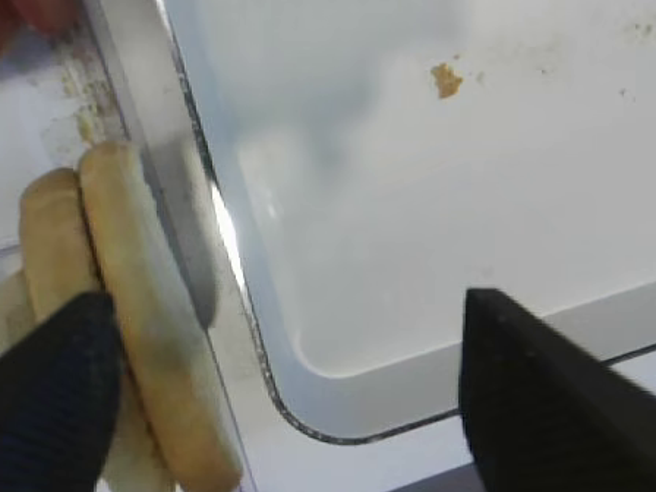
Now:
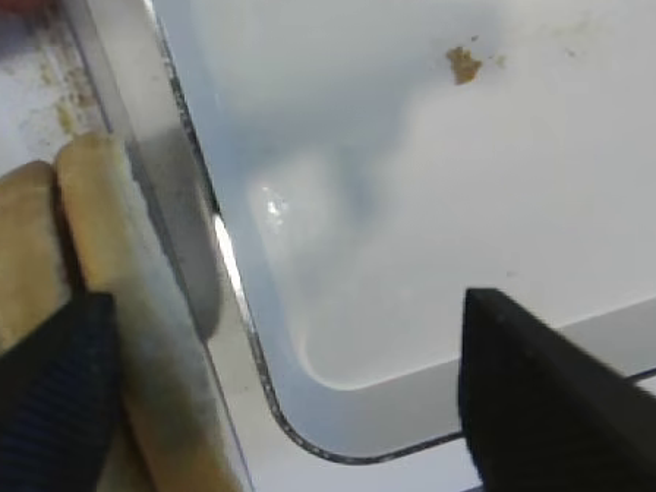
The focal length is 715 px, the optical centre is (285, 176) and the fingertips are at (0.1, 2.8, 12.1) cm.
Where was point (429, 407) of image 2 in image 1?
[417, 393]
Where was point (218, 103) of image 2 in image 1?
[222, 103]
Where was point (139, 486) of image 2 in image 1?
[153, 458]
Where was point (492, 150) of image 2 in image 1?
[471, 156]
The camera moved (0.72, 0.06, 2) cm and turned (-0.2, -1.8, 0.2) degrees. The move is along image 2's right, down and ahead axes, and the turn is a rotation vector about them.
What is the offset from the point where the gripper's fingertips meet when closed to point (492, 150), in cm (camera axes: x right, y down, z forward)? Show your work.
In image 1: (471, 156)
Lens distortion: small
With the camera's turn undone = (471, 156) rotated by (0.2, 1.8, -0.2) degrees = (495, 153)
Disparity in x = 495 - 492 = 3 px, too small to triangulate
Depth by eye ≈ 22.1 cm
Right of the camera = (x - centre x) · depth / focal length = (492 - 285) · 22.1 / 715 = 6.4 cm
Down from the camera = (y - centre y) · depth / focal length = (150 - 176) · 22.1 / 715 = -0.8 cm
Offset = (right, down, depth) - fingertips = (6.4, -0.8, 22.1) - (0.1, 2.8, 12.1) = (6.3, -3.6, 10.0) cm
Between the fingers? no
